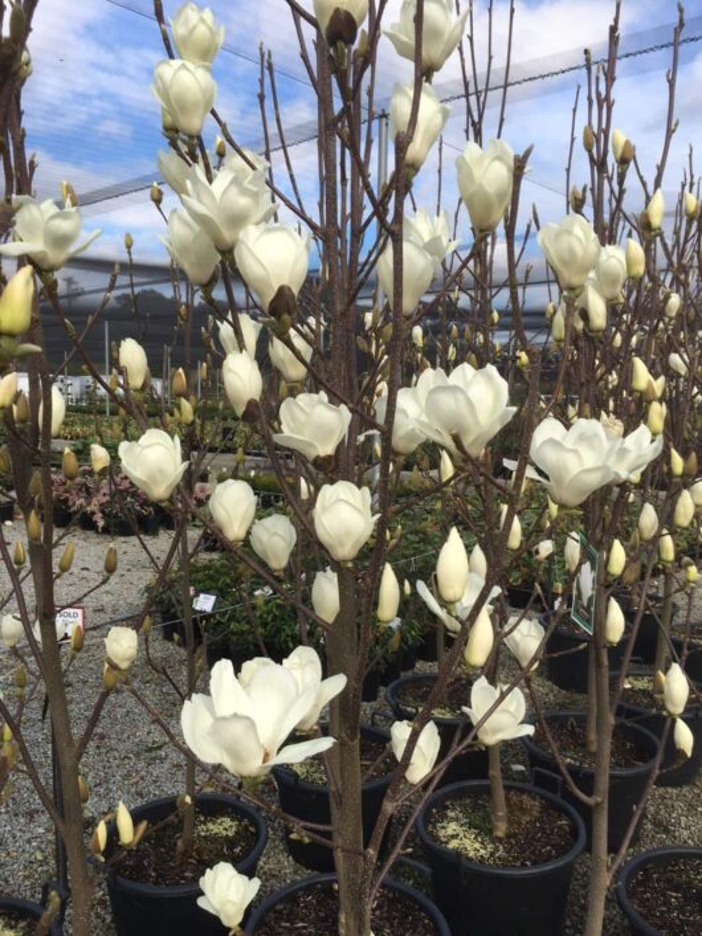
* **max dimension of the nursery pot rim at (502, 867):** 36 cm
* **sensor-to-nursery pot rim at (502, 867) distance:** 256 cm
